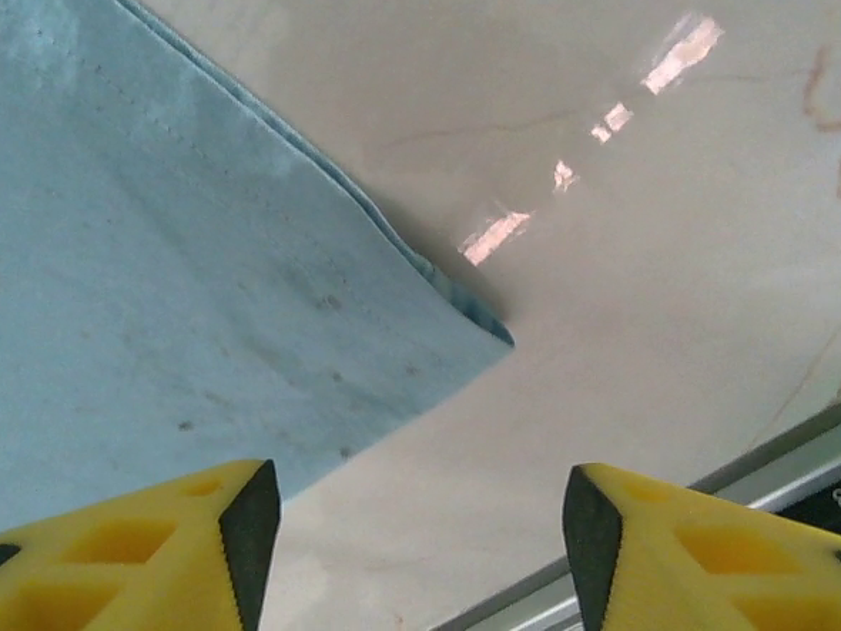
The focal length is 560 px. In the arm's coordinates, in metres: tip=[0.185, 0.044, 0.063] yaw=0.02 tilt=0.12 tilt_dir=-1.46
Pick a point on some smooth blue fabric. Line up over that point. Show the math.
Smooth blue fabric: pixel (191, 299)
Going straight down, the gripper lands at: (420, 309)
Gap right in the picture ≈ -0.055 m
Gap up in the picture ≈ 0.004 m
Picture right, in the arm's axes = (cos(yaw), sin(yaw)) = (cos(0.02), sin(0.02)) = (1.000, 0.020)
Picture up, in the arm's axes = (-sin(yaw), cos(yaw)) = (-0.020, 1.000)
Move = gap right * picture right + gap up * picture up = -0.055 * (1.000, 0.020) + 0.004 * (-0.020, 1.000) = (-0.055, 0.003) m
New position = tip + move = (0.185, 0.044) + (-0.055, 0.003) = (0.130, 0.047) m
Length of the move = sqrt((-0.055)^2 + 0.003^2) = 0.055 m
Lined up before moving (within 0.02 m)? 0.055 >= 0.02, so no
